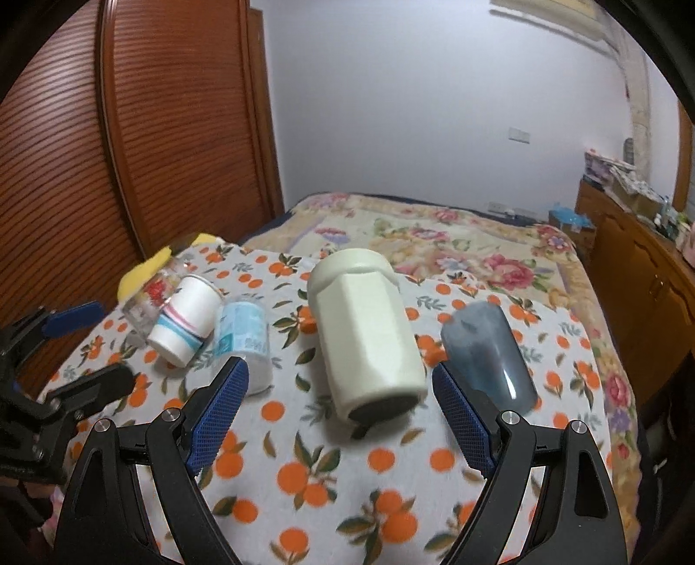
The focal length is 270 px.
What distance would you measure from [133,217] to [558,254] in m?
1.562

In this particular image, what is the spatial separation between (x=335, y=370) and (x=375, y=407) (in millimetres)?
38

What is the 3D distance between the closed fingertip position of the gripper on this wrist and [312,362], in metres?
0.131

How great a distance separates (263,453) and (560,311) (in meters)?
0.391

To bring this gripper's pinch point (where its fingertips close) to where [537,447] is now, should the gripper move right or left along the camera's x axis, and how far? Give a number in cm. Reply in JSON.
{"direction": "right", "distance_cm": 5.8}

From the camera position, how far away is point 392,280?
0.770 feet

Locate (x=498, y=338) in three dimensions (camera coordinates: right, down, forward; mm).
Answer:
(124, 40, 183)

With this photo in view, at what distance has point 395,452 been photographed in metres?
0.177

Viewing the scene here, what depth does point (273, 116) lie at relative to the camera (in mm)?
1919

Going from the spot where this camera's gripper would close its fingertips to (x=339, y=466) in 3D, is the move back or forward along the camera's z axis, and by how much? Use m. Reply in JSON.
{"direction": "forward", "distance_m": 0.041}

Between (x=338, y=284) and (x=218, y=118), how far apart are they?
41.02 inches

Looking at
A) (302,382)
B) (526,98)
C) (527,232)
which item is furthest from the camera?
(526,98)

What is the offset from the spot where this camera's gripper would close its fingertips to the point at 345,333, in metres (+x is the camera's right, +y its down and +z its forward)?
(0.003, -0.004, 0.061)

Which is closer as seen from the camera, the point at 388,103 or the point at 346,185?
the point at 388,103

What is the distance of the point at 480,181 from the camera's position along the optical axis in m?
1.708

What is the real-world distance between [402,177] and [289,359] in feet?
6.515

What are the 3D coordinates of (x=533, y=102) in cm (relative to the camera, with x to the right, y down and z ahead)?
(136.0, -130.8, 115.8)

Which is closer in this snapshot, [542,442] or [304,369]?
[542,442]

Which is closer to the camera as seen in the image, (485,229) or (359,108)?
(485,229)

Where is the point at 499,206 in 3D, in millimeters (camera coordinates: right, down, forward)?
(1243, -638, 1754)

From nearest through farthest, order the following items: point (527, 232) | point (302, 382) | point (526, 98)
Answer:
1. point (302, 382)
2. point (527, 232)
3. point (526, 98)

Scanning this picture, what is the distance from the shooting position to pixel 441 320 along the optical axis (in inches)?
11.34

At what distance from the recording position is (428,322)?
286 millimetres

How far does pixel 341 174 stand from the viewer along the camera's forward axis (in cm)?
208.5

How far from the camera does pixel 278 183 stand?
215.6 centimetres

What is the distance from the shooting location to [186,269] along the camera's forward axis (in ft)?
0.987

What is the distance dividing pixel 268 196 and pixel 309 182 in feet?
3.477
